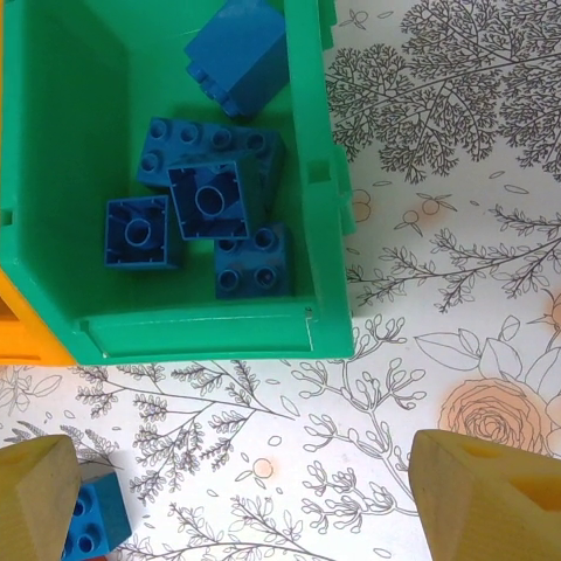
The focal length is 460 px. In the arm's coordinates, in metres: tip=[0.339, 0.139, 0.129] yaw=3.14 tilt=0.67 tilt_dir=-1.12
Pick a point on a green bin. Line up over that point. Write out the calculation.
Green bin: at (36, 174)
Spot straight below the gripper: (326, 396)
Gap right in the image ≈ -0.093 m
Gap up in the image ≈ 0.088 m
Image right, in the arm's axes = (cos(yaw), sin(yaw)) = (cos(3.14), sin(3.14)) = (-1.000, 0.002)
Image up, in the arm's axes = (-sin(yaw), cos(yaw)) = (-0.002, -1.000)
Move = gap right * image right + gap up * image up = -0.093 * (-1.000, 0.002) + 0.088 * (-0.002, -1.000) = (0.093, -0.088) m
New position = tip + move = (0.339, 0.139) + (0.093, -0.088) = (0.432, 0.051) m
Distance to move = sqrt(0.093^2 + (-0.088)^2) = 0.128 m
Lined up to begin with (within 0.02 m)? 0.128 >= 0.02, so no
